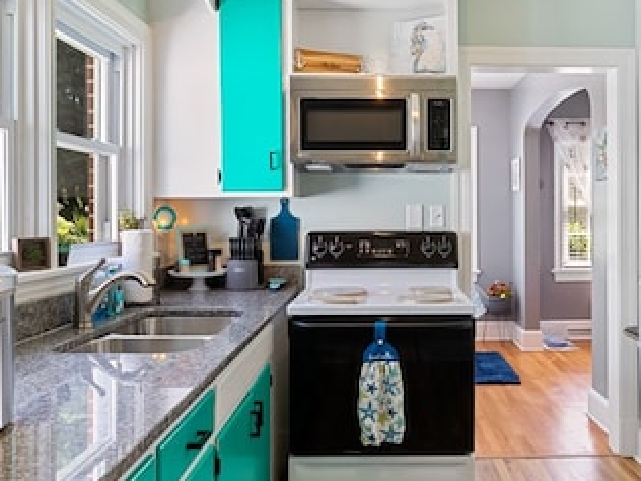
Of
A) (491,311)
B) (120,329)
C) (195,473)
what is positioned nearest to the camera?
(195,473)

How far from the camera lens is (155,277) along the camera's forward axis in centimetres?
275

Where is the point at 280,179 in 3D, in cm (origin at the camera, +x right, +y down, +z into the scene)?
(-17, -28, 278)

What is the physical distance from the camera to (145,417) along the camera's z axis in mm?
1166

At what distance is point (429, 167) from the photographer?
2752mm

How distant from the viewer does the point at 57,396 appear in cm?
132

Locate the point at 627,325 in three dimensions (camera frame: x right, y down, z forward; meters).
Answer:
(1.53, 0.42, 2.91)

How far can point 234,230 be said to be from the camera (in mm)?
3048

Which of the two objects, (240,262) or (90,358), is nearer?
(90,358)

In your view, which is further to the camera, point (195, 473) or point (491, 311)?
point (491, 311)

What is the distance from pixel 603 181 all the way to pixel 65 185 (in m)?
2.56

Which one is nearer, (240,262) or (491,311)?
(240,262)

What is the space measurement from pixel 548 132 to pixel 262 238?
3.58 m

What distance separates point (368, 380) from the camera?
231cm

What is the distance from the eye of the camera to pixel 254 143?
2.79m

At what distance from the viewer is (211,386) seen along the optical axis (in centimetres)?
155

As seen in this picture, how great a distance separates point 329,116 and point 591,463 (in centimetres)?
206

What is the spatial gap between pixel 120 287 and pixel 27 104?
73 centimetres

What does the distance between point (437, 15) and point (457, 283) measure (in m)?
1.30

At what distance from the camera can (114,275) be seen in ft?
7.06

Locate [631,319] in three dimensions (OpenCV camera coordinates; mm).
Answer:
(1562, 396, 2942)

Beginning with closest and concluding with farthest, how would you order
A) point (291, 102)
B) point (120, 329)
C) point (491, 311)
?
point (120, 329), point (291, 102), point (491, 311)

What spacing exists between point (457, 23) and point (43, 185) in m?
1.84
